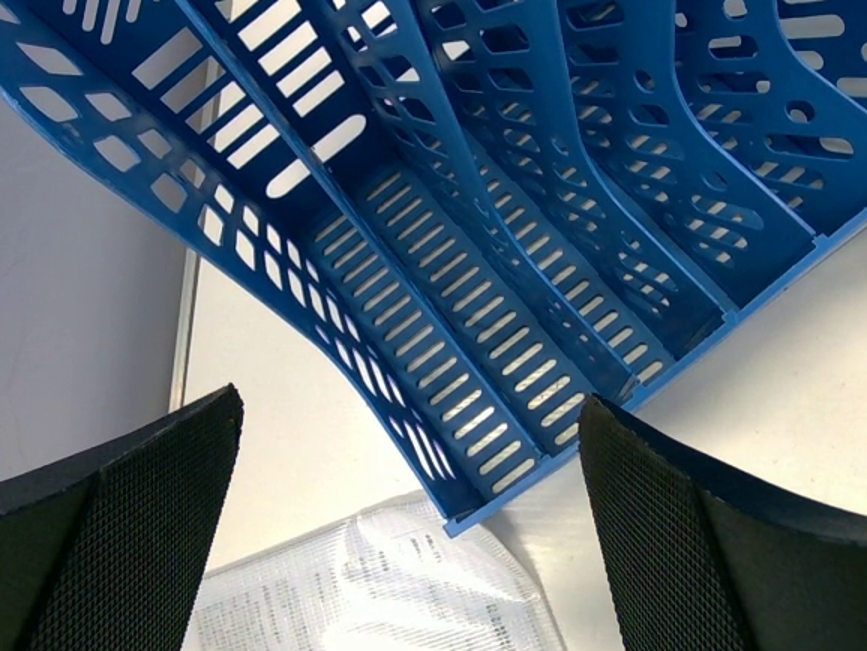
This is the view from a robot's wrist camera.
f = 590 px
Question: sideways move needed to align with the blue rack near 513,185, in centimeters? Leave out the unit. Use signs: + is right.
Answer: +6.3

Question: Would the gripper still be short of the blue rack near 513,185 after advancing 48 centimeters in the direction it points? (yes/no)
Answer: no

